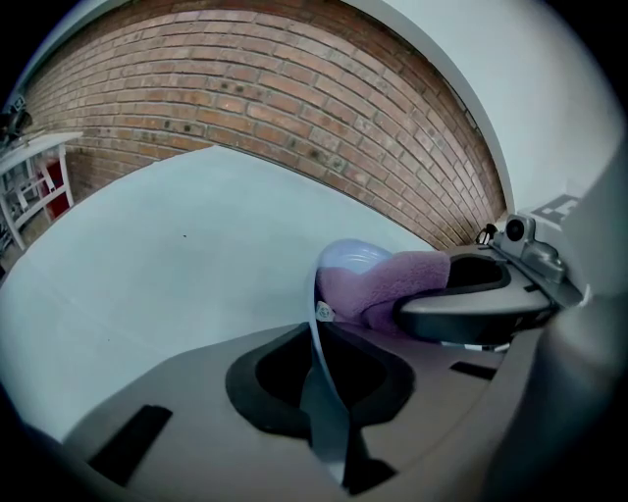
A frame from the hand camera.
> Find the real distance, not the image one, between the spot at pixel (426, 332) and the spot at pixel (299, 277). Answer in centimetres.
approximately 12.7 centimetres
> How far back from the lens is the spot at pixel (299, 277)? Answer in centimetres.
approximately 16.4 centimetres
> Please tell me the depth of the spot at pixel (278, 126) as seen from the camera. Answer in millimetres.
approximately 409 millimetres
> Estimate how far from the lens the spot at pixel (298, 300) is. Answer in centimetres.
approximately 14.3 centimetres
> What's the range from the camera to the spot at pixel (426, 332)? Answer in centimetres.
approximately 6.9 centimetres
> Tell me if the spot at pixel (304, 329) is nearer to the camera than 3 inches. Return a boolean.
false
